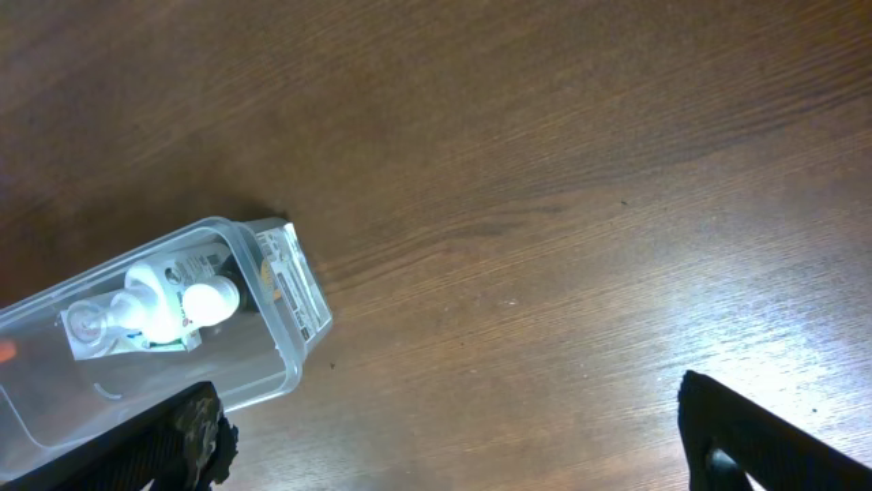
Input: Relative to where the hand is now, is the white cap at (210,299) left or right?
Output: left
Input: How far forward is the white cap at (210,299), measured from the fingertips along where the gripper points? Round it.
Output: 0.17 m
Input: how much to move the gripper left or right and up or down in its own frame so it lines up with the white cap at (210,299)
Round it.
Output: left: 0.14 m; down: 0.08 m
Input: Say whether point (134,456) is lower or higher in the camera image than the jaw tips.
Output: lower
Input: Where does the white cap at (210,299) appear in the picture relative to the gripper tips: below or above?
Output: above
